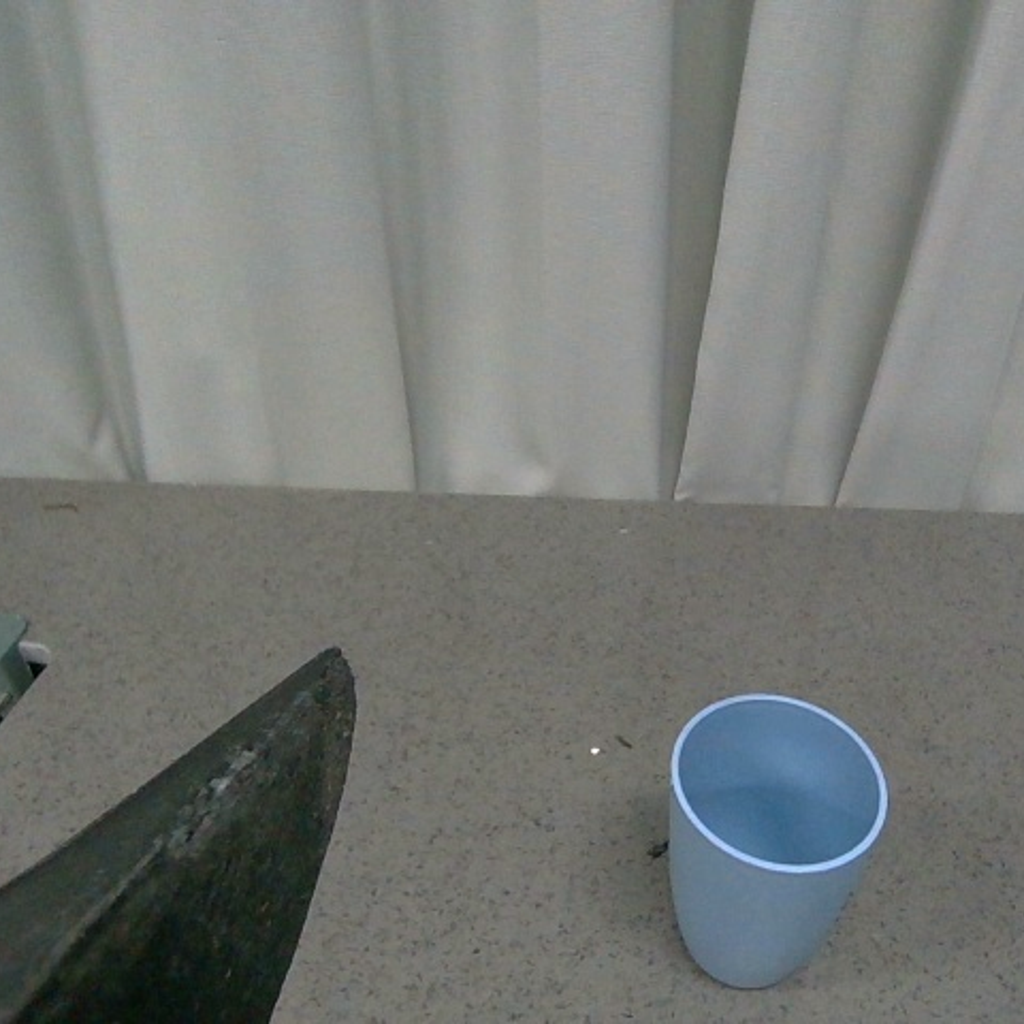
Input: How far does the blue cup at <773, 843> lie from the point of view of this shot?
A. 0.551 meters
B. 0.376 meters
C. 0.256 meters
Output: B. 0.376 meters
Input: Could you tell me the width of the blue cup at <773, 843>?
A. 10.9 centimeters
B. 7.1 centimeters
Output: B. 7.1 centimeters
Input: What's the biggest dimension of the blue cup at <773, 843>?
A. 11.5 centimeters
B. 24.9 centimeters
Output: A. 11.5 centimeters
